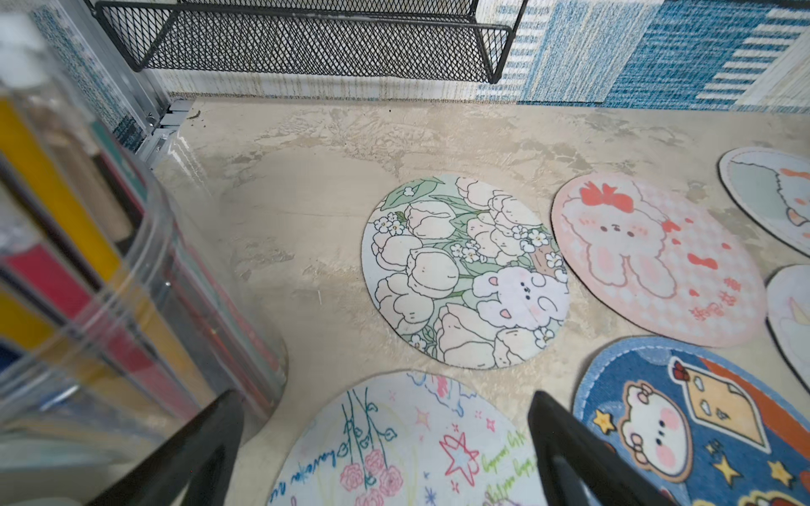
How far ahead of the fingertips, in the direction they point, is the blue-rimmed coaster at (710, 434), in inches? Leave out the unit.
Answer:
1.9
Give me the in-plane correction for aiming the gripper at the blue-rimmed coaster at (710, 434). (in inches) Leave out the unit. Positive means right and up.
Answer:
(+8.0, -3.7)
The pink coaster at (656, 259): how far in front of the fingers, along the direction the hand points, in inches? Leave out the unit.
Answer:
6.1
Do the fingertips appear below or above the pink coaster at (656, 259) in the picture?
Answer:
below
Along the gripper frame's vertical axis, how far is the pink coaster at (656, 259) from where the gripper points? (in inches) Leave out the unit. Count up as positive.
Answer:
-1.4
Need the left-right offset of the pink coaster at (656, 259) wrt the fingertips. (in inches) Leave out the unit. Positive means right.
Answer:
+9.3
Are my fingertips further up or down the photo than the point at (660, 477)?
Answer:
up
